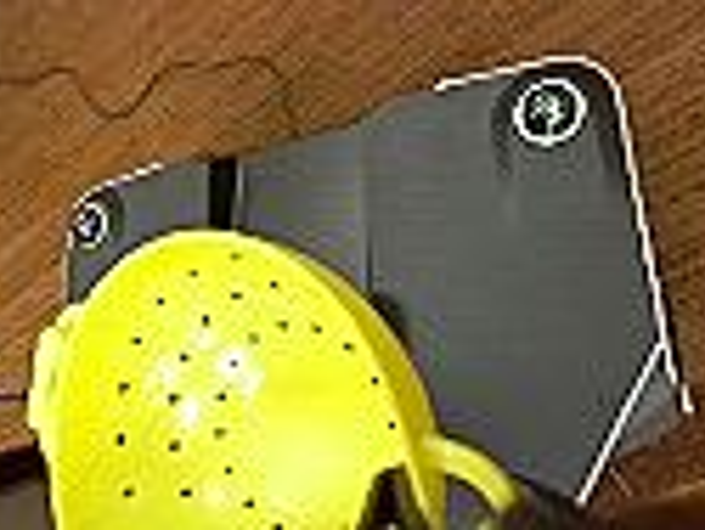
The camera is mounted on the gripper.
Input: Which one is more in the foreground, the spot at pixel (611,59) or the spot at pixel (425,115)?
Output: the spot at pixel (425,115)
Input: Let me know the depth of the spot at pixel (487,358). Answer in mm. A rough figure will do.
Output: 414 millimeters
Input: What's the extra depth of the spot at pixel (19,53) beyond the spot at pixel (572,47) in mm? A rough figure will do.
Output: 528 millimeters
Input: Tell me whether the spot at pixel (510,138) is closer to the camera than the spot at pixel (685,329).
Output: yes
